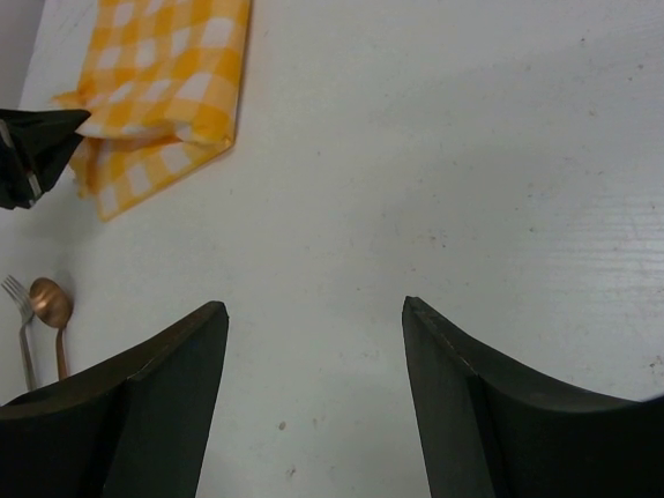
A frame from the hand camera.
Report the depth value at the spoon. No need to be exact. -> 43 cm.
